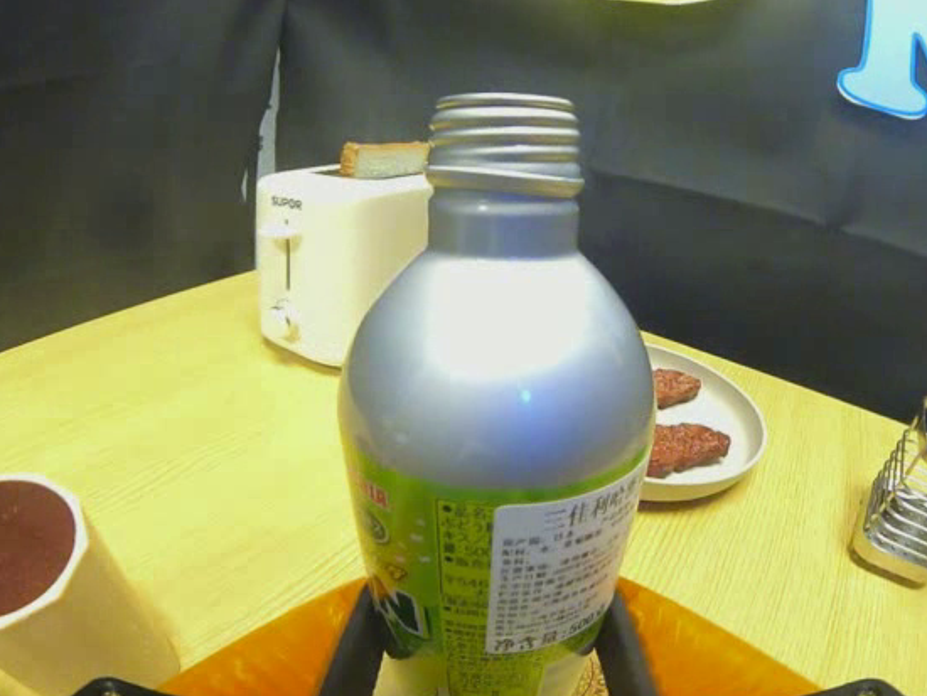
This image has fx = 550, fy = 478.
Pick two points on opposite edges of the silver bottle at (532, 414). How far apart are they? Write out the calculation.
Real size ≈ 5.3 cm
Edges: (347, 437), (655, 400)
Size in the image = √((655 − 347)² + (437 − 400)²) = 310 px
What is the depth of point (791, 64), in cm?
43.7
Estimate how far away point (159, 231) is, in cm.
81.0
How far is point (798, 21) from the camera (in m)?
0.406
